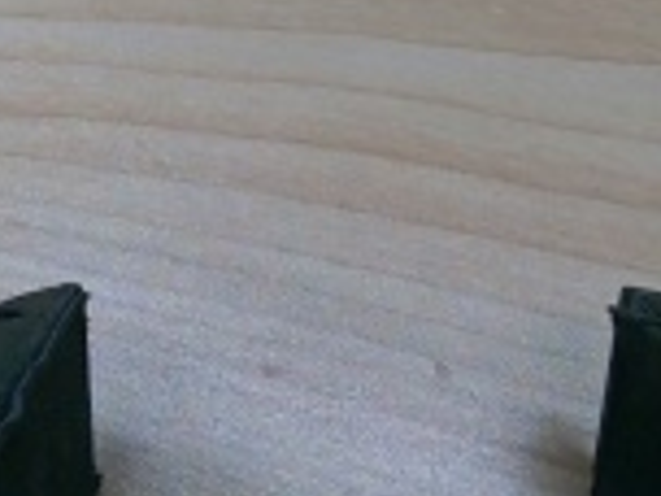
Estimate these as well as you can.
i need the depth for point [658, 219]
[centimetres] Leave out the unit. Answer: 13.0
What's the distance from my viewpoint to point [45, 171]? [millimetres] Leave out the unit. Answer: 129
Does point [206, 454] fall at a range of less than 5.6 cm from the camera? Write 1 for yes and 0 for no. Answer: 0
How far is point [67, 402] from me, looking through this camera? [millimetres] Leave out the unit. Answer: 84
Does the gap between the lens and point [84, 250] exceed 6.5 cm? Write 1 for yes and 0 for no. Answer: 1
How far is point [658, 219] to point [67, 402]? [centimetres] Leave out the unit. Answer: 8.4
